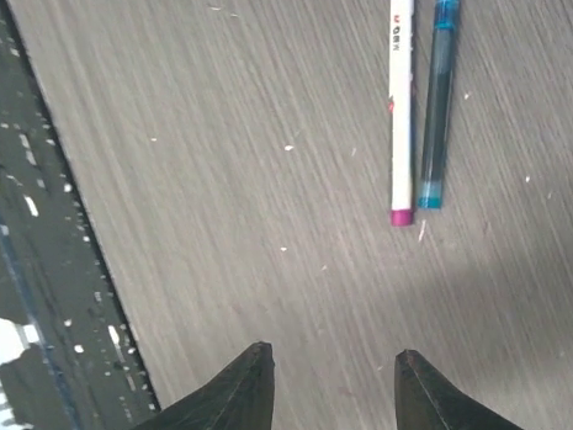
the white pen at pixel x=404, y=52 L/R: right
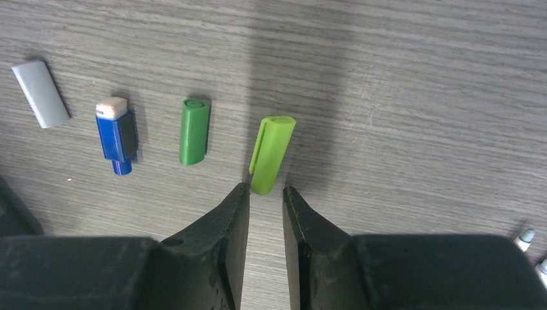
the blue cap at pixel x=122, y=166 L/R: left
